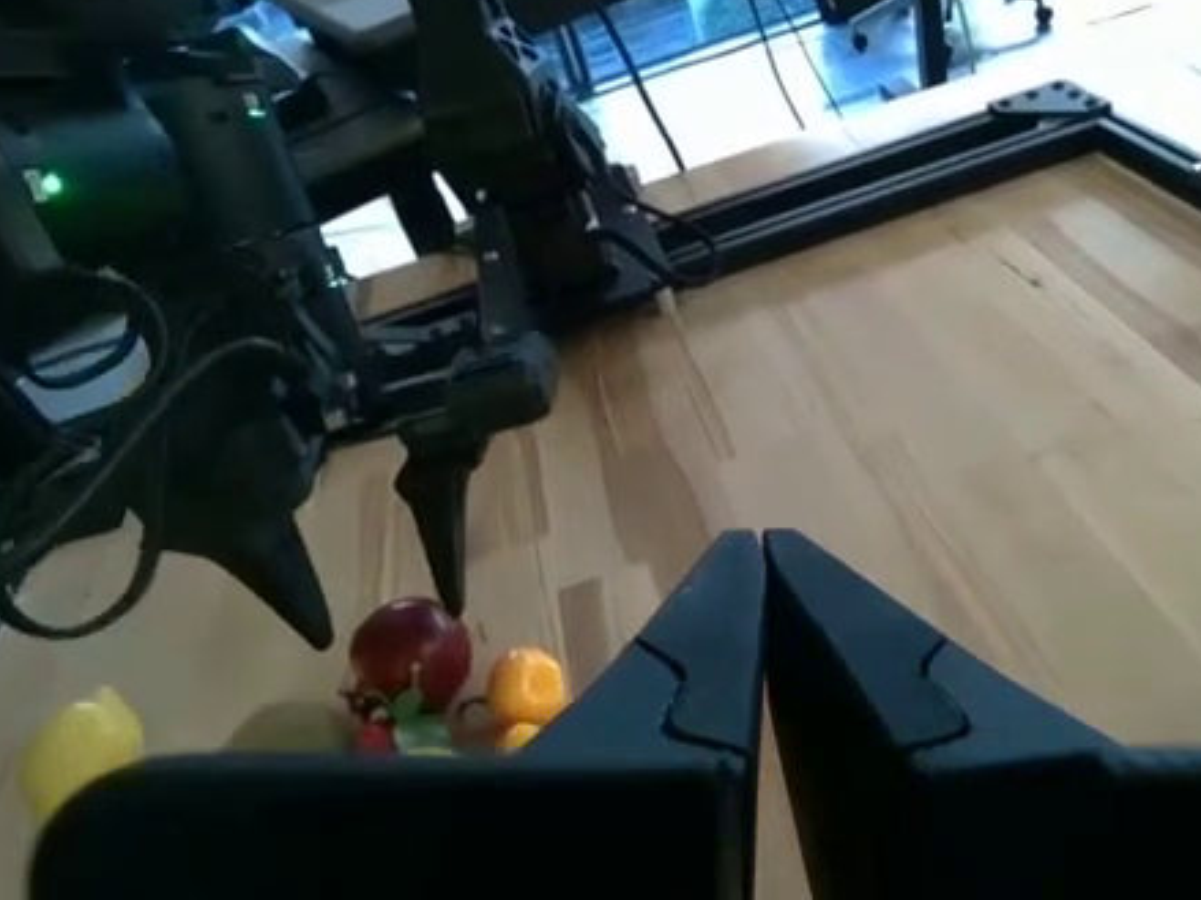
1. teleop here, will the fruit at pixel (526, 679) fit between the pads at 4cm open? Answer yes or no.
yes
